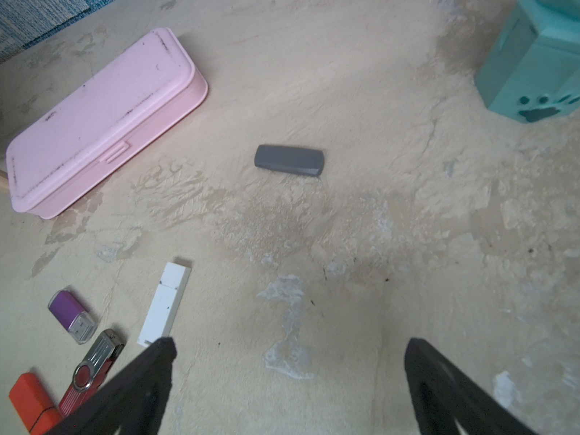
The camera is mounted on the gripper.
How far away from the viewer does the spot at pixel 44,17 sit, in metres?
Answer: 0.37 metres, roughly.
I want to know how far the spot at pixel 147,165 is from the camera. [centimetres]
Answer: Roughly 23 centimetres.
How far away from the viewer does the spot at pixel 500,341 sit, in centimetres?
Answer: The spot at pixel 500,341 sits about 13 centimetres away.
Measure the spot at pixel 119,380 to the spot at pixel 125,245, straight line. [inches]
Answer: About 7 inches apart.
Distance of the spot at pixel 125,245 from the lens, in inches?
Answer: I'd say 8 inches.
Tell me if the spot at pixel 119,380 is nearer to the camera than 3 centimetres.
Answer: No
